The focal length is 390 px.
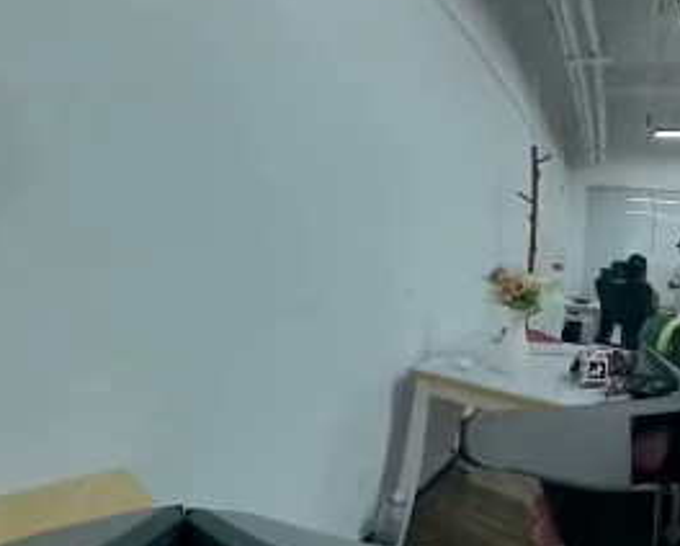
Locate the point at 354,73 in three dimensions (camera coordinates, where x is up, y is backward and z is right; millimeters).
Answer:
(490, -954, 56)

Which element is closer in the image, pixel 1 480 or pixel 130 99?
pixel 1 480

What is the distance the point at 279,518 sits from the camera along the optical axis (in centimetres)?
82.5

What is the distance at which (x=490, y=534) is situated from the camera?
58.43 inches

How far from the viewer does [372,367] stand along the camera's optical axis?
3.577 ft

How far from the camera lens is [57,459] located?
1.322ft

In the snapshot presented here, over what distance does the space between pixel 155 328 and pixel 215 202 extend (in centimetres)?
23.3

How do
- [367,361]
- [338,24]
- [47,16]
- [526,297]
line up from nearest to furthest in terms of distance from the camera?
1. [47,16]
2. [338,24]
3. [367,361]
4. [526,297]

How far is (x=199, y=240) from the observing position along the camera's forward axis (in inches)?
23.49

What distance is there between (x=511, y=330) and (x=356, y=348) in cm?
52.8

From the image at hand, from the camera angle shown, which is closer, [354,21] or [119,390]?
[119,390]

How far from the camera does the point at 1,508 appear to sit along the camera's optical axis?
313 mm

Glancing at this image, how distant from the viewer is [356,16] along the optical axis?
38.26 inches

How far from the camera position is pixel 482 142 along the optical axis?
6.069 feet

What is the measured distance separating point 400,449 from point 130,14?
1.421 metres

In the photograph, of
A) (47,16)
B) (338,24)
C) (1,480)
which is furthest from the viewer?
(338,24)

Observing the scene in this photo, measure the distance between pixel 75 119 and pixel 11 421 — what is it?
1.379 ft

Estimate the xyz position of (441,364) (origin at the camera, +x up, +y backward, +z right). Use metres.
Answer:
(-0.278, -1.255, 0.324)

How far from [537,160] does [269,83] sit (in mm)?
1848

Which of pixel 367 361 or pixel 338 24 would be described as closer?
pixel 338 24

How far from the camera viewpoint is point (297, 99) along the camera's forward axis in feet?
2.563

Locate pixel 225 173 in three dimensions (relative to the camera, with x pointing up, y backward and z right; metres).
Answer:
(0.172, -0.635, -0.185)

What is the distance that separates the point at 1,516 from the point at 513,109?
2.904 metres
